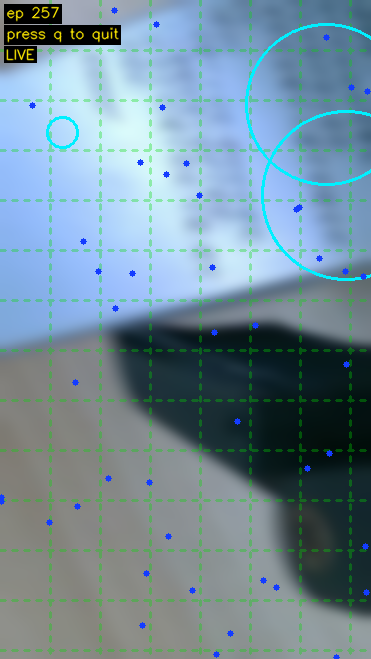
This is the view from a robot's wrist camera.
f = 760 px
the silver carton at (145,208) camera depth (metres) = 0.084
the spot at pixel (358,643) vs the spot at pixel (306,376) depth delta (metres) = 0.097
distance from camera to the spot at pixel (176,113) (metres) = 0.082
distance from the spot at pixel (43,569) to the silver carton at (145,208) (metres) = 0.138
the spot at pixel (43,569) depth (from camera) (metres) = 0.197
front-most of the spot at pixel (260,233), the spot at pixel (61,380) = spot at pixel (260,233)
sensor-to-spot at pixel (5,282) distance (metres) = 0.089
